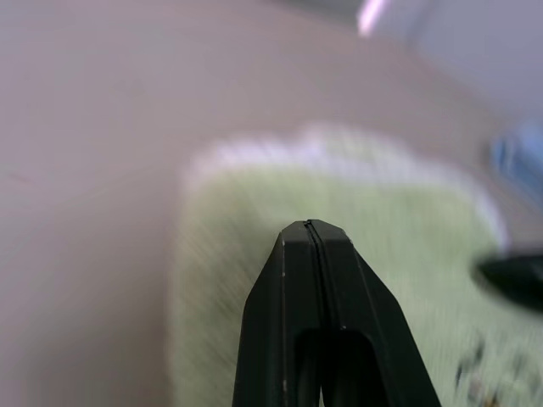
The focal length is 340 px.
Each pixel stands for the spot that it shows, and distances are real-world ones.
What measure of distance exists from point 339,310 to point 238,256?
0.126 ft

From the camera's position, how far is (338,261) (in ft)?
0.226

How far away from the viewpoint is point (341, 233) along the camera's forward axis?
0.080 metres

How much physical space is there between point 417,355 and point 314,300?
2.0 centimetres

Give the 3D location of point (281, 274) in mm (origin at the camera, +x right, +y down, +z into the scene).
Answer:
(2, 14, 67)

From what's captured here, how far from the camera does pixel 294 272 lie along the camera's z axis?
2.65 inches

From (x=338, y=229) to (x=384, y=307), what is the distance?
0.024 m

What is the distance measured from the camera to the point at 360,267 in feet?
0.227

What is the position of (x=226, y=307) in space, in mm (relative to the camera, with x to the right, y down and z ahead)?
(-12, 26, 85)

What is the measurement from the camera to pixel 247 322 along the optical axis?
64 millimetres

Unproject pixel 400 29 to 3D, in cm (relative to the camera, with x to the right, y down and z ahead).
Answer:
(35.2, -48.0, 90.2)

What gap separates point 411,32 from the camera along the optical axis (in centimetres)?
90.6

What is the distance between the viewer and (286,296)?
0.062 m

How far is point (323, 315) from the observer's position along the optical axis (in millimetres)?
61

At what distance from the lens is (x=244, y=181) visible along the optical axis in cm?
10.0
